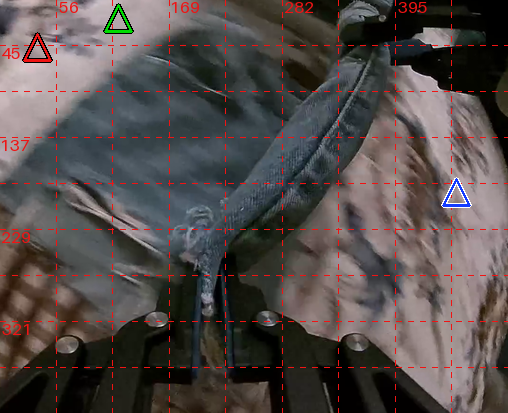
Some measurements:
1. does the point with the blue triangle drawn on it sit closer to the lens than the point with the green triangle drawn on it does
no
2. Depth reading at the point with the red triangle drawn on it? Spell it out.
twenty-two centimetres
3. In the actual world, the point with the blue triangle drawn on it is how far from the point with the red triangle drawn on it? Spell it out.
seventy-one centimetres
